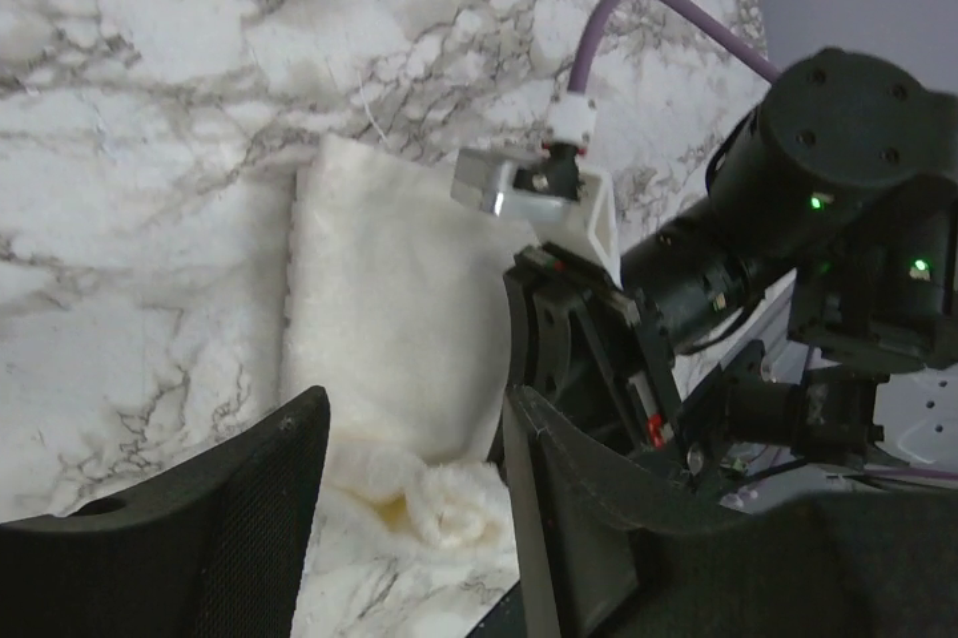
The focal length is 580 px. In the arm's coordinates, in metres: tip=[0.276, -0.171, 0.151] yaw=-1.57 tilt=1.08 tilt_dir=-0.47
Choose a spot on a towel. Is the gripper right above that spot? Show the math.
Towel: pixel (401, 258)
Spot straight below the gripper: (220, 376)
Error right in the picture ≈ 0.088 m
Error up in the picture ≈ 0.058 m
Picture right, in the arm's axes = (cos(yaw), sin(yaw)) = (cos(-1.57), sin(-1.57)) = (0.001, -1.000)
Picture up, in the arm's axes = (-sin(yaw), cos(yaw)) = (1.000, 0.001)
Move = error right × picture right + error up × picture up = 0.088 × (0.001, -1.000) + 0.058 × (1.000, 0.001) = (0.058, -0.088) m
Target = tip + move = (0.276, -0.171) + (0.058, -0.088) = (0.334, -0.259) m
Distance to move = √(0.058² + (-0.088)²) = 0.105 m
Lined up (within 0.02 m)? 0.105 ≥ 0.02, so no
